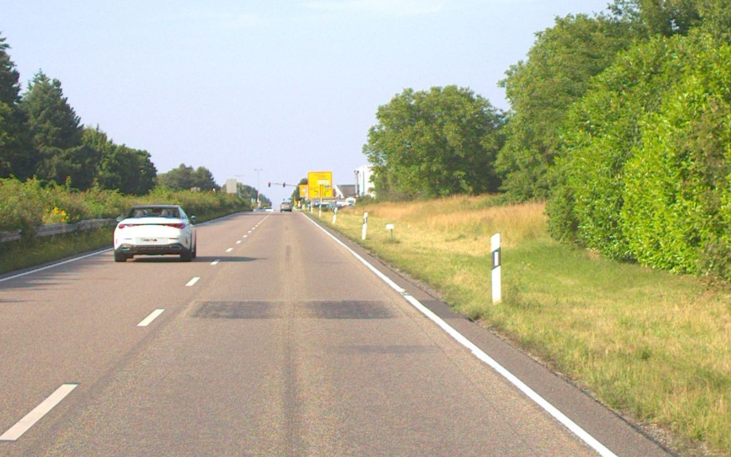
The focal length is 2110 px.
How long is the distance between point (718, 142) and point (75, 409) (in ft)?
71.2

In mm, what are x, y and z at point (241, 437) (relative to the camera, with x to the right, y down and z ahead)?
(-796, 1335, 13549)

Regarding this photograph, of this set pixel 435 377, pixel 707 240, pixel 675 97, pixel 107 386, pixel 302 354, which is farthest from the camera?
pixel 675 97

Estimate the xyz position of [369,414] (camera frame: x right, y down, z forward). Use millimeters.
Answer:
(28, 1326, 15177)

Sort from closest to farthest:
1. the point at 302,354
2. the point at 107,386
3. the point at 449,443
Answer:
1. the point at 449,443
2. the point at 107,386
3. the point at 302,354

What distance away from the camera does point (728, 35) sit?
144 feet

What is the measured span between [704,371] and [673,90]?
81.7 ft

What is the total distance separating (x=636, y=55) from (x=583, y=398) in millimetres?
28623

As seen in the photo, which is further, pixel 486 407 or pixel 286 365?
pixel 286 365

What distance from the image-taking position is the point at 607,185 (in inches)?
1732

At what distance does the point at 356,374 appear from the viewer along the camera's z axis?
18.4 meters

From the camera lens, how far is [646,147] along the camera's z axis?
141 ft

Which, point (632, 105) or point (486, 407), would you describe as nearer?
point (486, 407)

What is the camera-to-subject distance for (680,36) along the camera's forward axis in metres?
46.6

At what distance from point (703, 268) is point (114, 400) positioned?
2531 centimetres

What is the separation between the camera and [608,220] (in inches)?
1779

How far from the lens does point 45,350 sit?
20823mm

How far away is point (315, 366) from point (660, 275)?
20.4m

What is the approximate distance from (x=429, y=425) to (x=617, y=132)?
31440 millimetres

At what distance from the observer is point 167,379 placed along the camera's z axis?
697 inches

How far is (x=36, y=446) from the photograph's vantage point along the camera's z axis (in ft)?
42.2

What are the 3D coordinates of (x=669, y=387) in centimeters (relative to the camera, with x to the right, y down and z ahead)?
(248, 129, 1735)

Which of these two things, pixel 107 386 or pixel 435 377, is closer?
pixel 107 386
